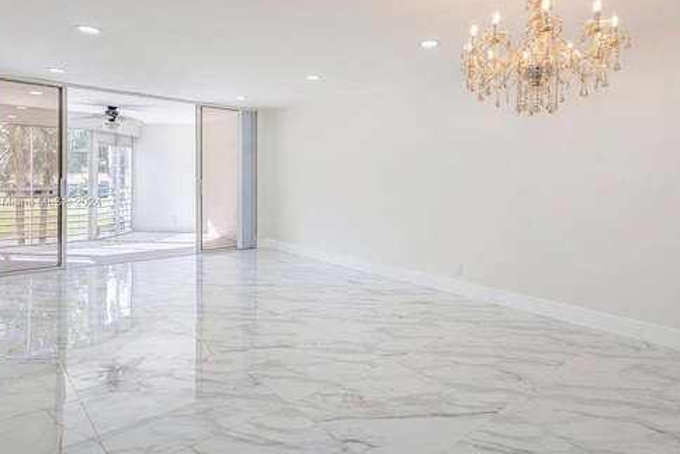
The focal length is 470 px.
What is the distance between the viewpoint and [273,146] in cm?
822

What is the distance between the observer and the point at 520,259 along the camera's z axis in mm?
4472

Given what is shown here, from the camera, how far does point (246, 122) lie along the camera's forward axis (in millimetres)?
8145

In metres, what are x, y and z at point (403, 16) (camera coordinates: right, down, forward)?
(0.47, -1.54, 3.30)

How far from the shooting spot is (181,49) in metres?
4.41

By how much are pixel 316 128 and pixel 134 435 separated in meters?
5.45

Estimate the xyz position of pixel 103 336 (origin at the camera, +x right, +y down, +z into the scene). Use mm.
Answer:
(-1868, 860, 3901)

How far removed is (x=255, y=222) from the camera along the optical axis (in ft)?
27.7

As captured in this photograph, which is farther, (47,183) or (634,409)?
(47,183)

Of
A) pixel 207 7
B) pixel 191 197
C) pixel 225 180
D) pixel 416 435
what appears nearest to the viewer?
pixel 416 435

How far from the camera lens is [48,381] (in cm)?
305

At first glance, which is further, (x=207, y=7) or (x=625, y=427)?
(x=207, y=7)

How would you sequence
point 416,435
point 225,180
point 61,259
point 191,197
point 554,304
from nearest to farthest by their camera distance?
point 416,435 < point 554,304 < point 61,259 < point 225,180 < point 191,197

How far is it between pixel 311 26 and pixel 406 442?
2.96 m

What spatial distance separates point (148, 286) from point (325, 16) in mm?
3838

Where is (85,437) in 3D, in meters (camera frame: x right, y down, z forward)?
(-1.22, 1.01, 2.39)

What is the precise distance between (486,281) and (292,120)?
4371mm

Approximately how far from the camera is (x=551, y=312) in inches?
167

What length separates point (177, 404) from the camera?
2722mm

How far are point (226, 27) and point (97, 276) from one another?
401cm

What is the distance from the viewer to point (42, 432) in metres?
2.44

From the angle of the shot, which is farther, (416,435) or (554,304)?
(554,304)

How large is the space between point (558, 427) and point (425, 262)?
3174mm
